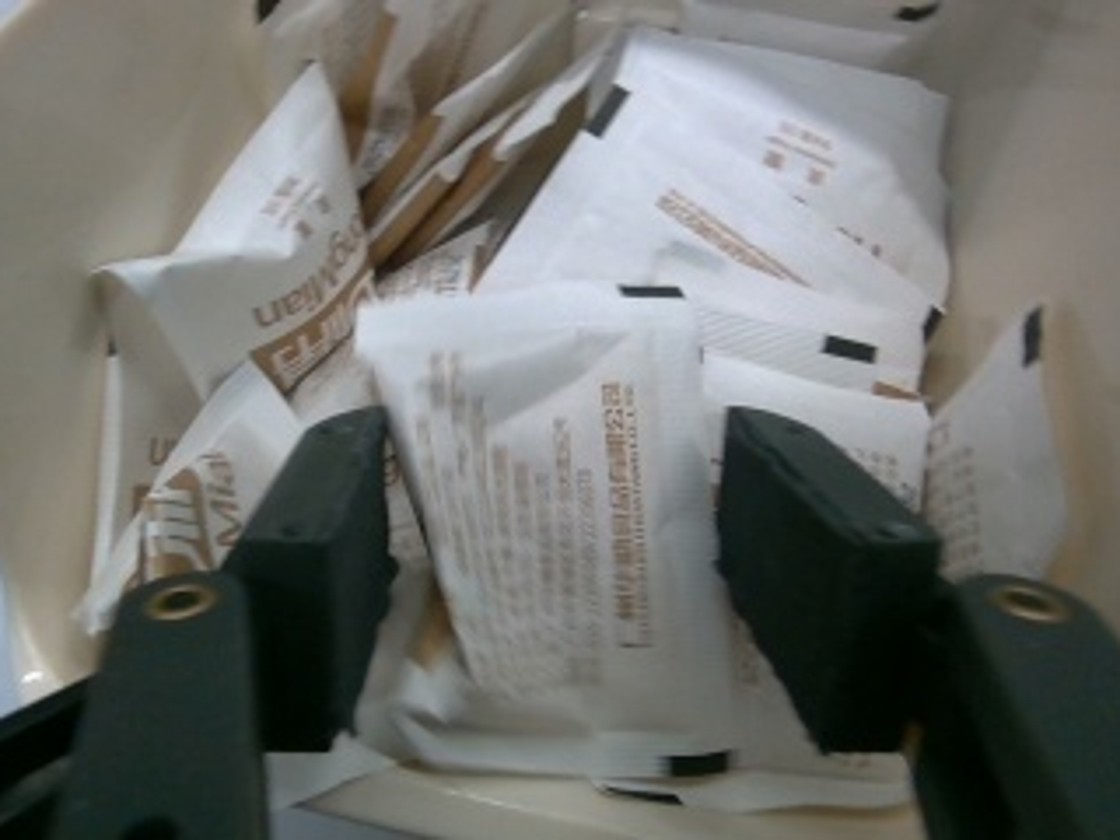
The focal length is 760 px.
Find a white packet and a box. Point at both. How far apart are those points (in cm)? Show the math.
White packet: at (995, 491), depth: about 9.9 cm
Box: at (36, 176), depth: about 9.1 cm
Offset in the image plane: about 12.7 cm
Depth offset = 9.9 - 9.1 = 0.8 cm
Total distance = sqrt(offset in the image plane^2 + depth offset^2) = sqrt(12.7^2 + 0.8^2) = 12.7 cm
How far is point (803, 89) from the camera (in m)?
0.135
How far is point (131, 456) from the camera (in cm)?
10.8
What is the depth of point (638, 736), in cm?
9.3
